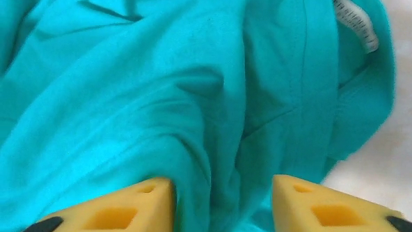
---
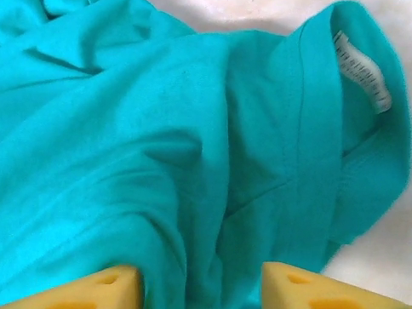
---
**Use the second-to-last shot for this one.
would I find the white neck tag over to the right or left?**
right

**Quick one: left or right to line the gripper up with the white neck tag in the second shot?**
right

